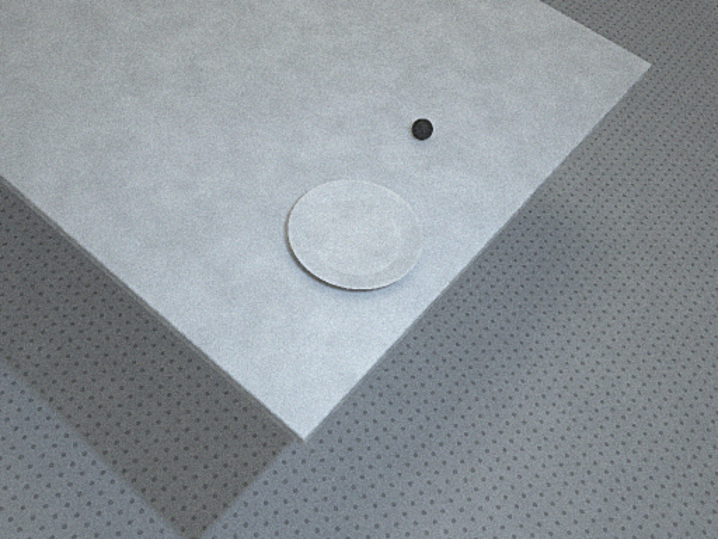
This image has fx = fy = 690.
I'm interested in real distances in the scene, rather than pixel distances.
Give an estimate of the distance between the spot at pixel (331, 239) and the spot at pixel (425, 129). 29.2 cm
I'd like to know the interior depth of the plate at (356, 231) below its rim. 1.3 cm
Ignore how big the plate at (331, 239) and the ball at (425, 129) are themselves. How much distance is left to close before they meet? 14.3 cm
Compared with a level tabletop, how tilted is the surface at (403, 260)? 22°
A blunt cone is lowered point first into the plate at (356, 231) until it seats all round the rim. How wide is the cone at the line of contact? 21.6 cm
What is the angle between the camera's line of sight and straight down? 34°
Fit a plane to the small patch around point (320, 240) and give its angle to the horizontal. 0°
